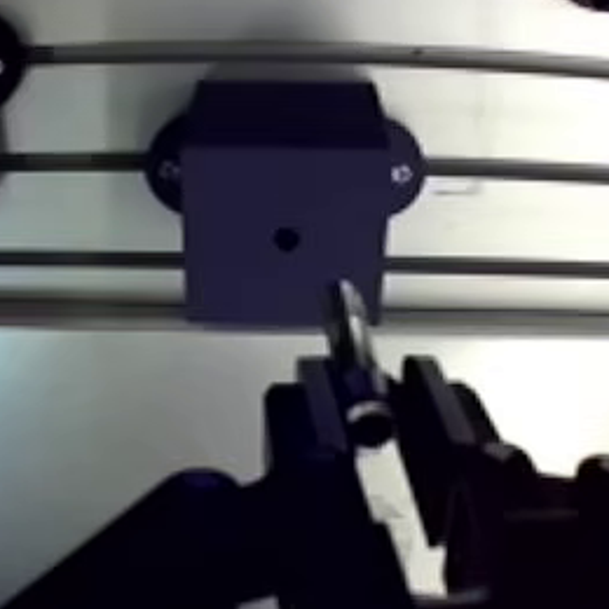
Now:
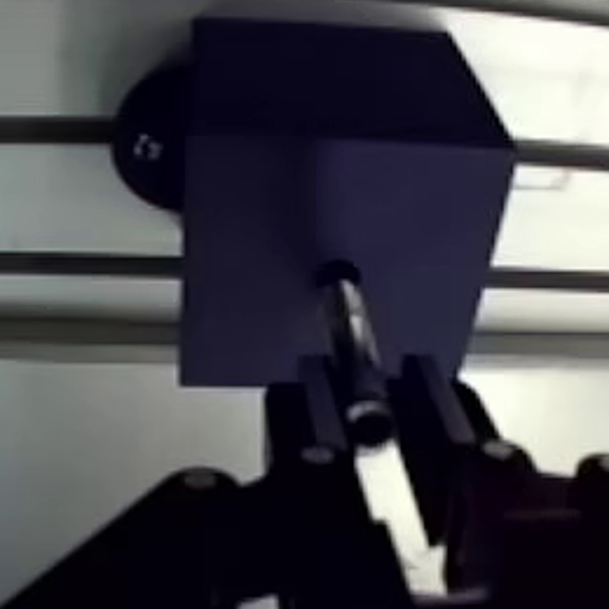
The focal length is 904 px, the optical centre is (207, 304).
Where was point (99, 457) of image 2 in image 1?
[145, 413]
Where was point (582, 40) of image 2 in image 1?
[475, 82]
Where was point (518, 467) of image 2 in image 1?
on the gripper
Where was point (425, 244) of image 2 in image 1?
[340, 217]
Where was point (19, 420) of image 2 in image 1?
[85, 381]
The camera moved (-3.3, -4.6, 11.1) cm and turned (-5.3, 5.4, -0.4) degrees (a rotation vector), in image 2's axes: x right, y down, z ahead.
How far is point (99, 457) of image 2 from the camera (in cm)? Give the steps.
In image 1: (145, 413)
Lens distortion: small
Without the rotation = (145, 413) rotated by (5.3, -5.4, 0.4) degrees = (59, 329)
Shift in y = 329 - 457 = -128 px
Pixels from centre = 329 - 304 = 25 px
Depth = (focal length × move down - pixels from centre × move ahead) / shift = (904 × (-4.6) - 25 × 11.1) / (-128) = (-4158.4 - 277.5) / (-128) = -4435.9 / (-128) = 34.7 cm
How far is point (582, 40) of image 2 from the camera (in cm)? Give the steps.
In image 1: (475, 82)
Lens distortion: too large to triangulate
Depth by eye ≈ 24.4 cm
